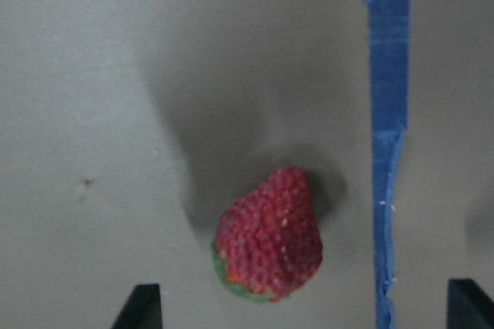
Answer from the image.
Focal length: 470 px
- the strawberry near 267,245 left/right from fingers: left by 1 cm
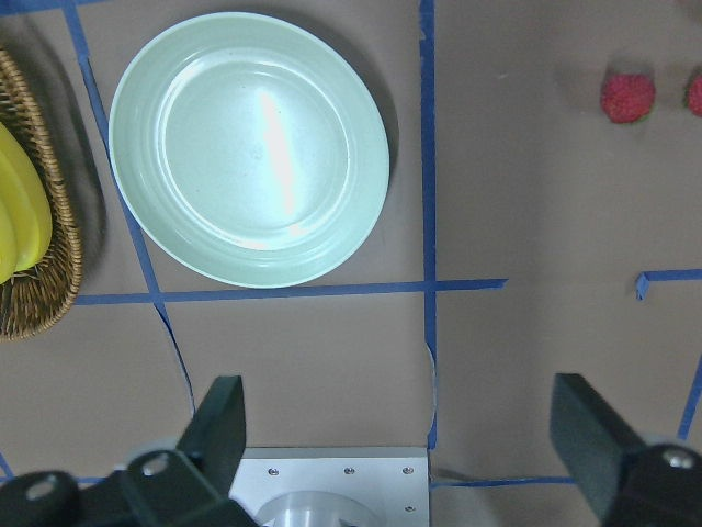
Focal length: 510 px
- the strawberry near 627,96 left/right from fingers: right by 15 cm
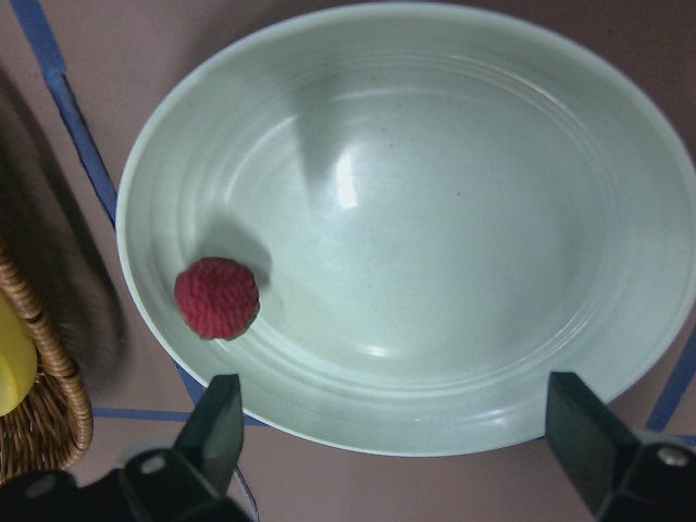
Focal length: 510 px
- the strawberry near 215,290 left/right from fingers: left by 7 cm
